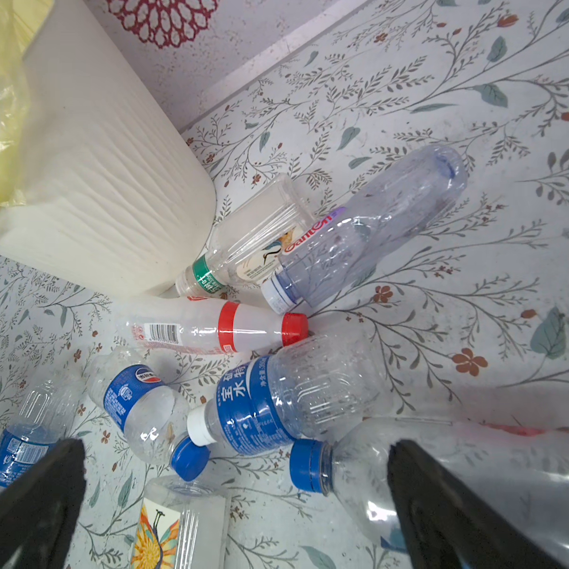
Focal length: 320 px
- Which way does the red label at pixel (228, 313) have to go in the picture to reach the blue cap at pixel (190, 455)? Up or down?
- Down
- The blue cap at pixel (190, 455) to the right of fingertips? Write 1 for yes and 0 for no.
- 0
